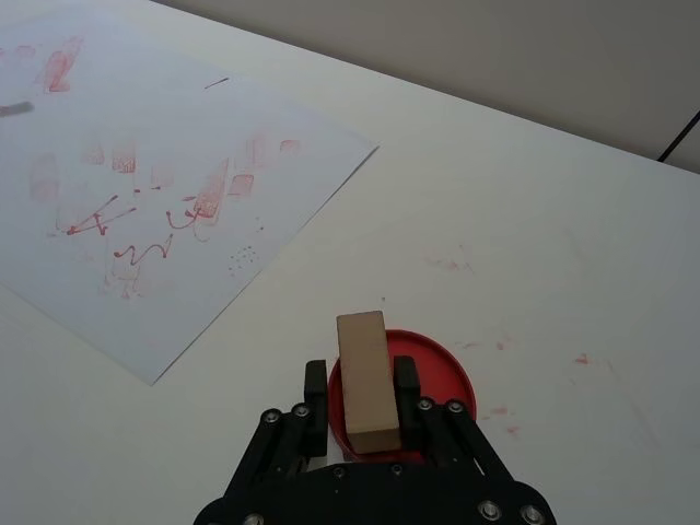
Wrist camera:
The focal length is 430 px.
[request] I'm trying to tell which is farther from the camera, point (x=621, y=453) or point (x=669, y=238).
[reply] Point (x=669, y=238).
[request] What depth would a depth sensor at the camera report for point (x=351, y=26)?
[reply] 13.9 inches.
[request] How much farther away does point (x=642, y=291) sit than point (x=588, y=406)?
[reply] 2.0 inches.
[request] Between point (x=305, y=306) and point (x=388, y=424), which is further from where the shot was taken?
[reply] Point (x=305, y=306).
